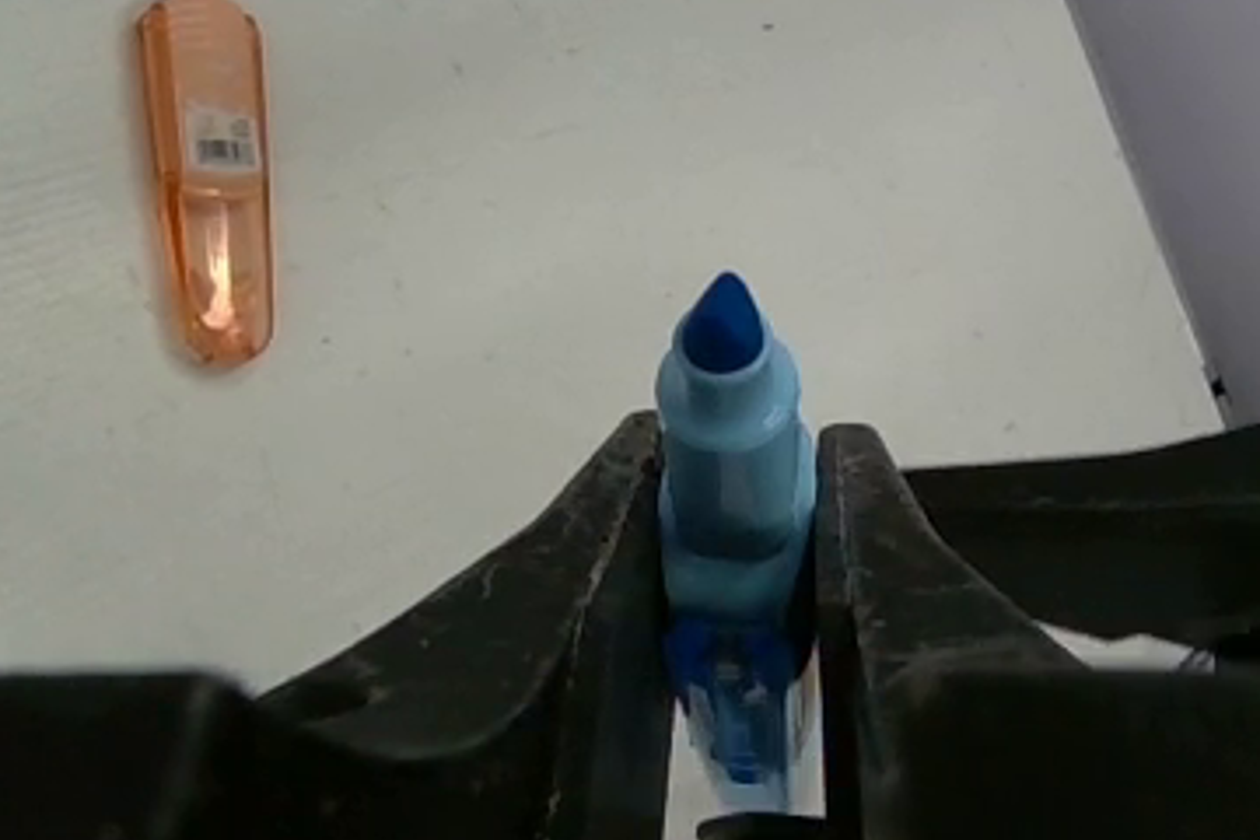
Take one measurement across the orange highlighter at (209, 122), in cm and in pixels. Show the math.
Actual span ≈ 2.5 cm
Edge pixels: (150, 127), (265, 118)
Apparent span = √((265 − 150)² + (127 − 118)²) = 115 px
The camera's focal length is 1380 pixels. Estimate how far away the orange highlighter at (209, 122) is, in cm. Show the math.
Depth = focal length × actual span / apparent span = 1380 × 2.5 / 115 = 30.0 cm
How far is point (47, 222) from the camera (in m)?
0.296
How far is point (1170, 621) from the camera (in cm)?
17.1
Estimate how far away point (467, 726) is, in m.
0.068
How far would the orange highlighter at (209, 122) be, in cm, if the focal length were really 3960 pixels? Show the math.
Depth = focal length × actual span / apparent span = 3960 × 2.5 / 115 = 86.1 cm
